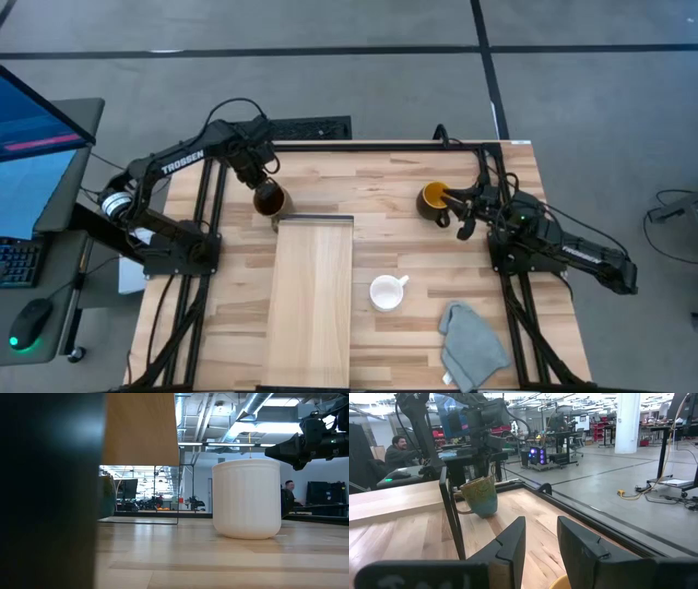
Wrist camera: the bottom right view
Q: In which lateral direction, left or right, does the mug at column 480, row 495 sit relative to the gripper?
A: Left.
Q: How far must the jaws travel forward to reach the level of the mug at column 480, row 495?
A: Roughly 36.0 cm.
